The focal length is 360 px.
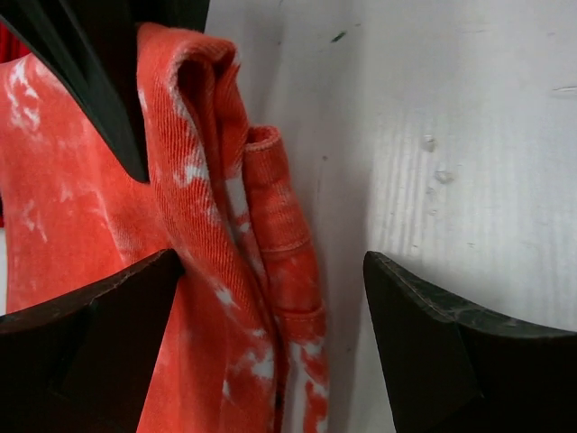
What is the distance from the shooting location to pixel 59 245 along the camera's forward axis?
0.612 ft

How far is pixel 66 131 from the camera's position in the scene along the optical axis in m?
0.165

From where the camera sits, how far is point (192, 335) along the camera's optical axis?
5.66 inches

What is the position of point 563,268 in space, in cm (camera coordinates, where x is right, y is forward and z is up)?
(10.0, 12.5, -1.7)

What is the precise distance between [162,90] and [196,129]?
0.041 ft

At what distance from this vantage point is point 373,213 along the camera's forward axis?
0.159m

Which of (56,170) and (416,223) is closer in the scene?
(416,223)

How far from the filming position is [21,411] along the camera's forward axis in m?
0.067

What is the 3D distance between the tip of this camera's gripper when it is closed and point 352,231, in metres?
0.041

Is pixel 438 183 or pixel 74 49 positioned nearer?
pixel 74 49

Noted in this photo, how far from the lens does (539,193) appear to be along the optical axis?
13.0 centimetres

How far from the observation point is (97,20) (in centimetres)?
9.0

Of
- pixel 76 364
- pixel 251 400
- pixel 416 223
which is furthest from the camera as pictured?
pixel 416 223

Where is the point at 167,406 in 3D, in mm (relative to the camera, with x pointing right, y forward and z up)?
(-50, 155, -82)

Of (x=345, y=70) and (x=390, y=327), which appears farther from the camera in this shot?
(x=345, y=70)

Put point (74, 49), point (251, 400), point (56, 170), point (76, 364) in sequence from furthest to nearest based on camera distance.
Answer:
point (56, 170), point (251, 400), point (74, 49), point (76, 364)

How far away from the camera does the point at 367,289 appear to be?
0.147m

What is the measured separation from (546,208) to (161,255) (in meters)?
0.145

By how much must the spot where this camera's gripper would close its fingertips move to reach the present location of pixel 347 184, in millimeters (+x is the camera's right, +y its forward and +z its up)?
(36, 16, 33)

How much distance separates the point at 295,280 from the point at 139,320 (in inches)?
2.11

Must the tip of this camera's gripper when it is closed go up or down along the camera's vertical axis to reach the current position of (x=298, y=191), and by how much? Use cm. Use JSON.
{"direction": "up", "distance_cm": 3.1}

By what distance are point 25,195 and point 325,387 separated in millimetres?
181

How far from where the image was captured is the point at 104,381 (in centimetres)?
9.2

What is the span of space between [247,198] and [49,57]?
0.078m

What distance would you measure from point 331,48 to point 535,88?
0.300ft

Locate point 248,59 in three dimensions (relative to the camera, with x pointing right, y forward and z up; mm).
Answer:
(-19, 201, 91)

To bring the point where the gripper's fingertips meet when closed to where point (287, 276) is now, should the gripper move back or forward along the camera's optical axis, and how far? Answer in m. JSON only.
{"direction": "back", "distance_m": 0.023}
